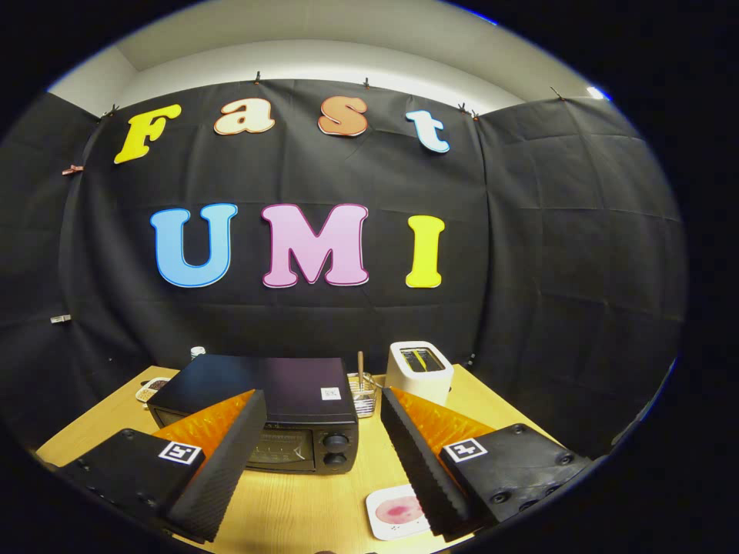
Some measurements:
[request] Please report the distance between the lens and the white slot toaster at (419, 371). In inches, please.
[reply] 20.2
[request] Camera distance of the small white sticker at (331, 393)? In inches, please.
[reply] 13.7
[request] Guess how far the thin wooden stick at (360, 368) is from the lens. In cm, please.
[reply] 65.1
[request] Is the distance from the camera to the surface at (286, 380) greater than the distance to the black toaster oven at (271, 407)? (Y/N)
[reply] Y.
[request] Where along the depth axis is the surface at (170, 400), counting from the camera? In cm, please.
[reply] 25.4
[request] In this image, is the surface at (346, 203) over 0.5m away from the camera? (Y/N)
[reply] Y.
